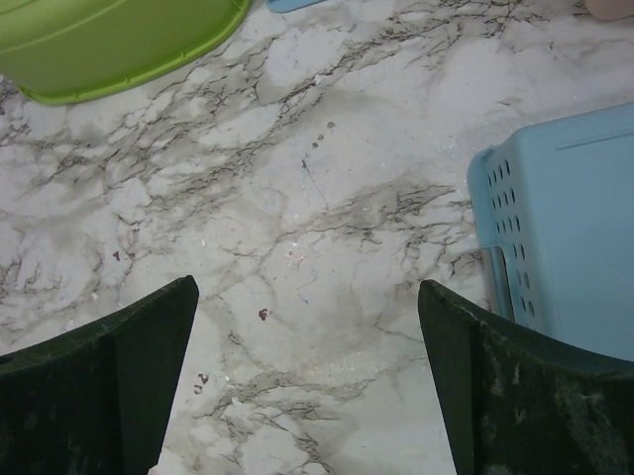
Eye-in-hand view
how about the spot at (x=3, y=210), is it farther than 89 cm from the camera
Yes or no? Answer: No
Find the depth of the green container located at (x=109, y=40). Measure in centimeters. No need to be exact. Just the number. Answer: 30
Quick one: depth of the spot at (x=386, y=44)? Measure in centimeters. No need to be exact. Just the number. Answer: 28
